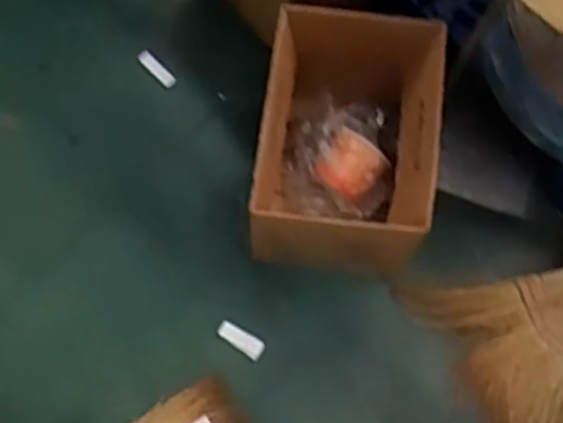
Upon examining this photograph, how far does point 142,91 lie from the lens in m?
1.527

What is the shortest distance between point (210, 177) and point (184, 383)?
39.5 centimetres

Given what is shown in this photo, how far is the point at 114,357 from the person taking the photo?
4.648 feet

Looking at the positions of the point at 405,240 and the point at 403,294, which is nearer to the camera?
the point at 405,240

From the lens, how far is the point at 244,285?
144.6cm

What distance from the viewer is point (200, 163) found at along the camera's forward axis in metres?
1.501

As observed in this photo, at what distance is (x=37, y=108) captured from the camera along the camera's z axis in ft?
5.042

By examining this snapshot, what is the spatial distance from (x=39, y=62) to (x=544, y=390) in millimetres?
1199

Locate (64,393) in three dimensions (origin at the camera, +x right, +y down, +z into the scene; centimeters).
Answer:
(-40.0, 33.4, 138.9)

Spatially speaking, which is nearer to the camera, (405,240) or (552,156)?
(405,240)

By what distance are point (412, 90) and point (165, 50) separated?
22.02 inches

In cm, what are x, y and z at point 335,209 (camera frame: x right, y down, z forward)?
(9.8, -0.2, 142.6)

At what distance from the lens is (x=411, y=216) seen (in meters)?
1.177

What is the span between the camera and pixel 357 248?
132.7 cm

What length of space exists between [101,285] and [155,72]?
1.447ft

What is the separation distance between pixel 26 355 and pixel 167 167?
0.443 metres

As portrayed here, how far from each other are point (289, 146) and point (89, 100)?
42.1 centimetres

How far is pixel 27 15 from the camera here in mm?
1727

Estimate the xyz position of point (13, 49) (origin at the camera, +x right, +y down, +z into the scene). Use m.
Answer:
(-0.592, -0.359, 1.688)

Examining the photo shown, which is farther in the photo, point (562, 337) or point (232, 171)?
point (232, 171)

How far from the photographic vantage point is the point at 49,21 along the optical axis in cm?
170.7
